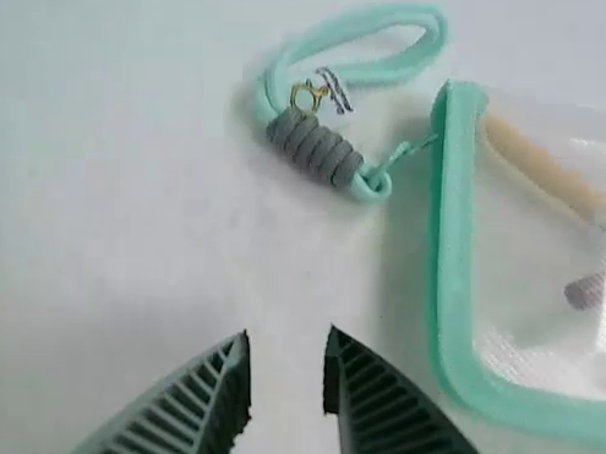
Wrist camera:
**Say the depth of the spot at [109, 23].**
The depth of the spot at [109, 23] is 26.2 cm.

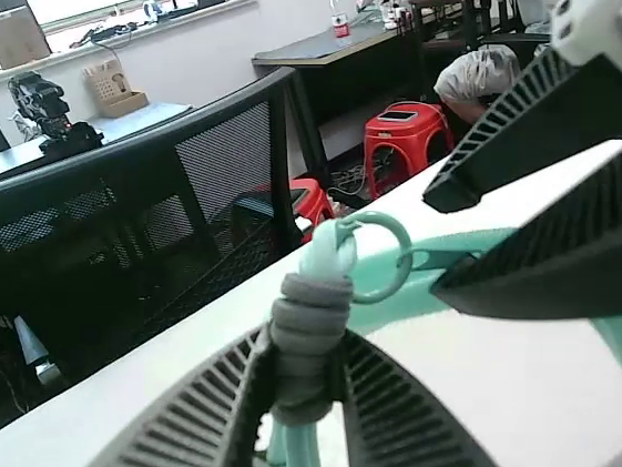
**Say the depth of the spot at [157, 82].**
The depth of the spot at [157, 82] is 253.2 cm.

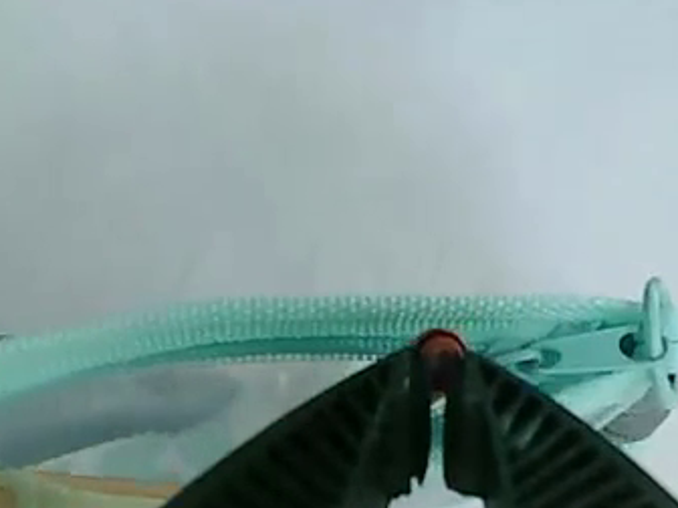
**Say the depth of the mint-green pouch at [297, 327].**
The depth of the mint-green pouch at [297, 327] is 17.1 cm.

